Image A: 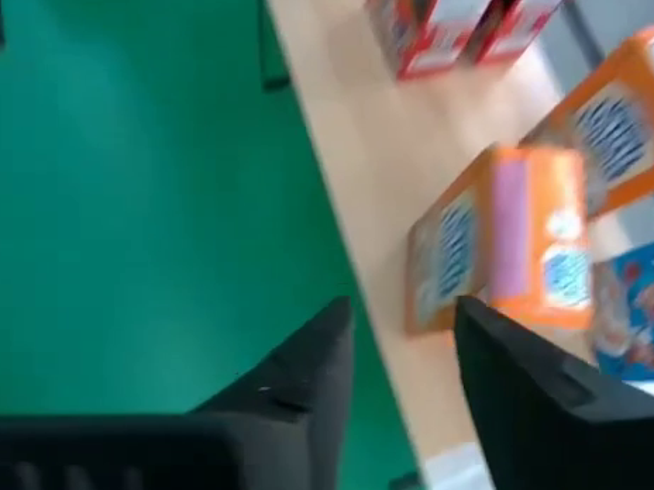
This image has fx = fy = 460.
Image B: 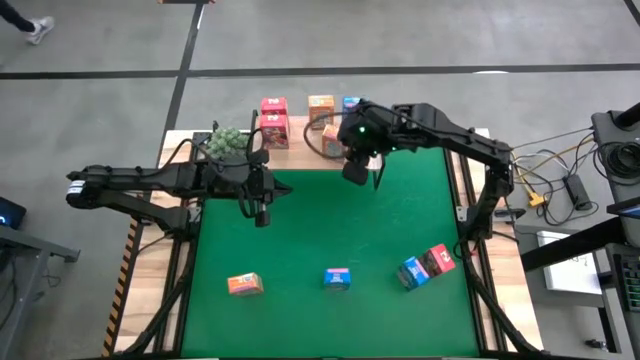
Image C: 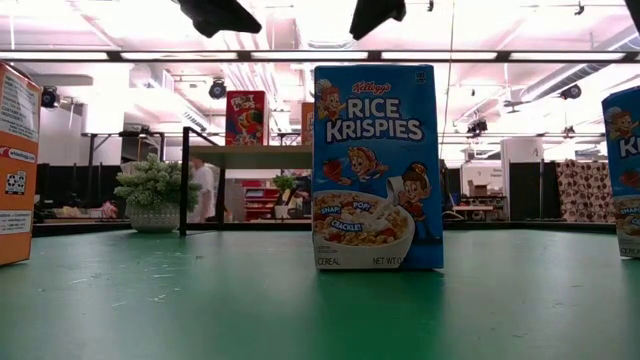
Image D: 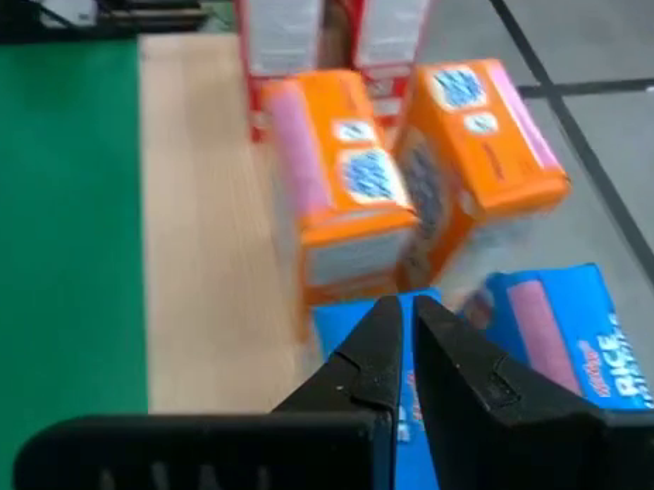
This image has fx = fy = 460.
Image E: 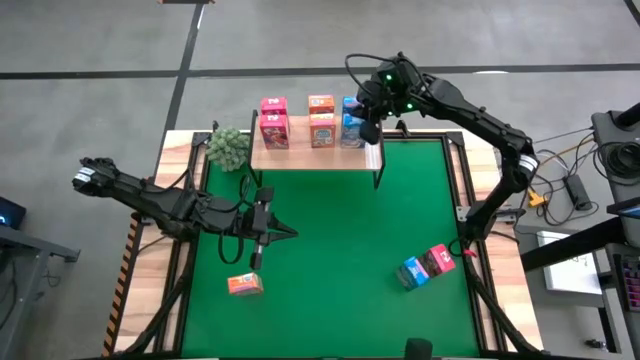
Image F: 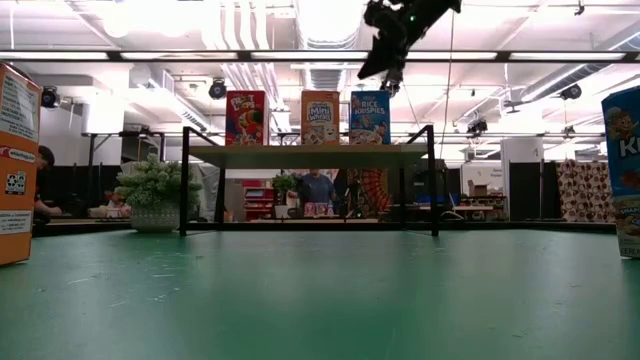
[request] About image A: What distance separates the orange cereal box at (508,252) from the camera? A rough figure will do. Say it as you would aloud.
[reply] Seven inches
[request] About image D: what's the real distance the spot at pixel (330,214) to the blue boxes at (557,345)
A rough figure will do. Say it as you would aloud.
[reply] Three inches
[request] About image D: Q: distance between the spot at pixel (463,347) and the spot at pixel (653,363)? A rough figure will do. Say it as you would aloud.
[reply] Fifty-nine inches
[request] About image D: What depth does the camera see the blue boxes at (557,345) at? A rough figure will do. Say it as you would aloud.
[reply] Five inches
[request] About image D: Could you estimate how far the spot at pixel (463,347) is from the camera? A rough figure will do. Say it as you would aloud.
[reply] Three inches
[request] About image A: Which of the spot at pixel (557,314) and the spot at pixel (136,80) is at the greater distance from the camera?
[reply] The spot at pixel (136,80)
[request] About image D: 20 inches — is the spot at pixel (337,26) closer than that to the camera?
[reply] Yep
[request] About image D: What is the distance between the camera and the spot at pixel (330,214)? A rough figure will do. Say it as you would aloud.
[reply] Six inches
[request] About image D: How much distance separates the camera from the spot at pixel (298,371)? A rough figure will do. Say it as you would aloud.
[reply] Ten inches
